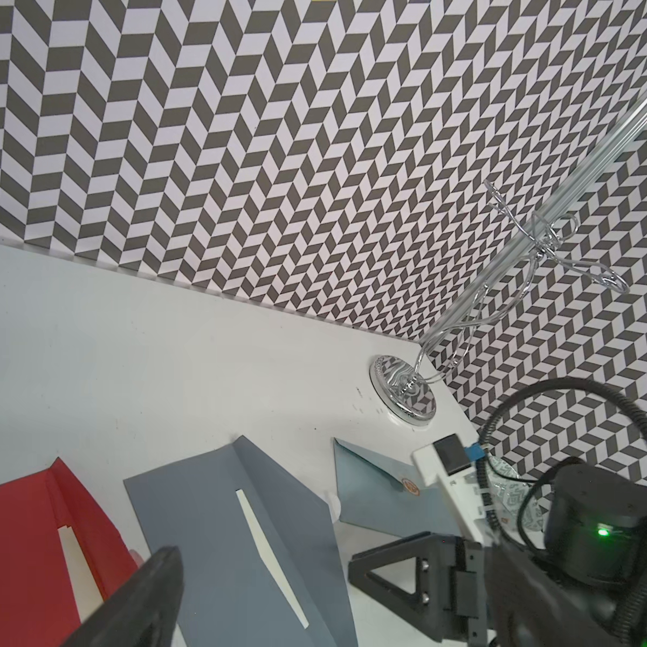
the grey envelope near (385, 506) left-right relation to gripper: Right
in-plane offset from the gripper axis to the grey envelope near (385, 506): Right 8.8 cm; down 30.1 cm
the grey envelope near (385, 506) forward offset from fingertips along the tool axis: 27.4 cm
